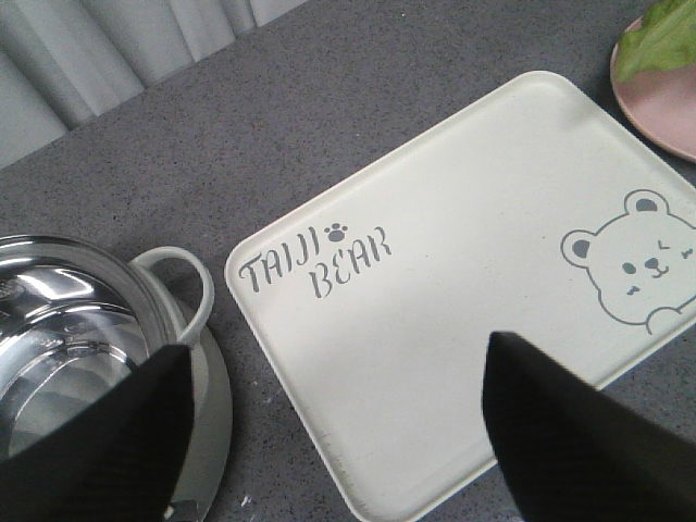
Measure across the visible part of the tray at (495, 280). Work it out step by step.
Physical size: about 37.4 cm
Edges: (293, 402), (674, 173)
Apparent size = sqrt((674 - 293)^2 + (402 - 173)^2) = 445 px
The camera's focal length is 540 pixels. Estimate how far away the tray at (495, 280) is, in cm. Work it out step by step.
Depth = focal length * physical size / apparent size = 540 * 37.4 / 445 = 45.4 cm
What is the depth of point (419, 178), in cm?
50.6
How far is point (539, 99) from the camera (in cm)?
52.4
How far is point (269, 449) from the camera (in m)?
0.42
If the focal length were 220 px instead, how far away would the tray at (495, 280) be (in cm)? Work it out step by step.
Depth = focal length * physical size / apparent size = 220 * 37.4 / 445 = 18.5 cm
